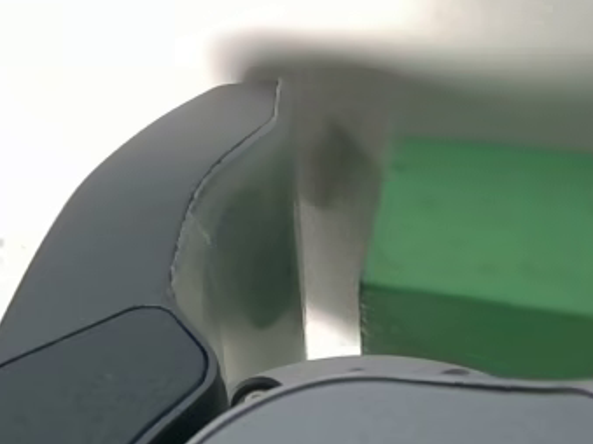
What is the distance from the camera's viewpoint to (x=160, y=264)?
80 mm

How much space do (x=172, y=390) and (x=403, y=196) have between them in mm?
69

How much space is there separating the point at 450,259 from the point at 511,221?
0.014m

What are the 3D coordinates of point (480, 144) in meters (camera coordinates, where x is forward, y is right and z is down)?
(0.135, 0.036, -0.016)

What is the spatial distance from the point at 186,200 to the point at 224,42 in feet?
0.186

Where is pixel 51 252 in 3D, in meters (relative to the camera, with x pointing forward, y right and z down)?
(0.085, -0.030, 0.004)

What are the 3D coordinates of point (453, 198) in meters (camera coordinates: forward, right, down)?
(0.125, 0.028, -0.004)

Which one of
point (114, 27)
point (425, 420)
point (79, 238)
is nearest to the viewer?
point (425, 420)

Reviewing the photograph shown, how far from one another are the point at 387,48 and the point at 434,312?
0.049 metres

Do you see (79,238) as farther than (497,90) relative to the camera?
No

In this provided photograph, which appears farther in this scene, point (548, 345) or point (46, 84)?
point (46, 84)

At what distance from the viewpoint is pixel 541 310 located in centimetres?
10.6

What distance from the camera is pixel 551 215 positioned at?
0.120 meters

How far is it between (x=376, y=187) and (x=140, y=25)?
0.061m

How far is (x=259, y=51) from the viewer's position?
0.439 feet

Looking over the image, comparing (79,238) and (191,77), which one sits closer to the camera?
(79,238)

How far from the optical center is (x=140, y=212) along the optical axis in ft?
0.288

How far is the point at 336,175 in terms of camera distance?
151mm

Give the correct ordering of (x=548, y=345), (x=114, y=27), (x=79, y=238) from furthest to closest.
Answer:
(x=114, y=27), (x=548, y=345), (x=79, y=238)

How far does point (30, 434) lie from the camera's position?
0.216 ft

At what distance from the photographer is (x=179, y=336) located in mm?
73

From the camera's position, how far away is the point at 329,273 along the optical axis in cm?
17.5

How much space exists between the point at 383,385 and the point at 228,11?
8.9cm
